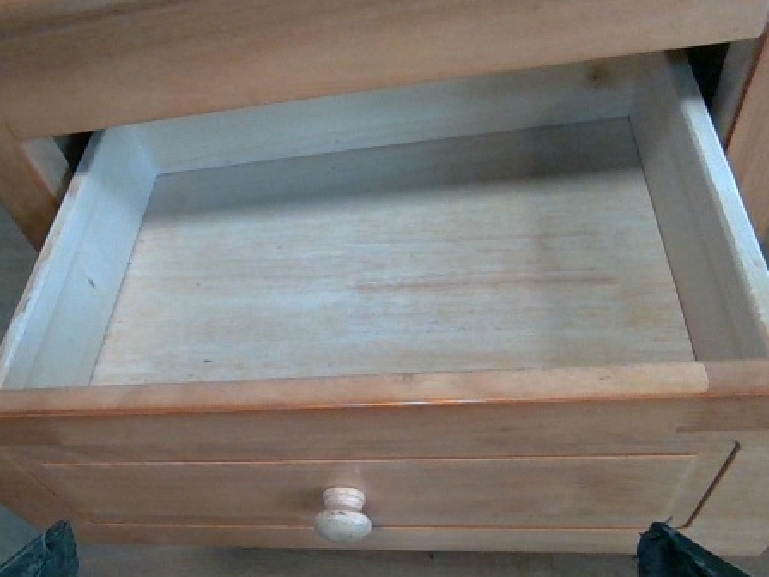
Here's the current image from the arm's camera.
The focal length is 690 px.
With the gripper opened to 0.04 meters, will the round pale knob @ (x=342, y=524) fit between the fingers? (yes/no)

Yes.

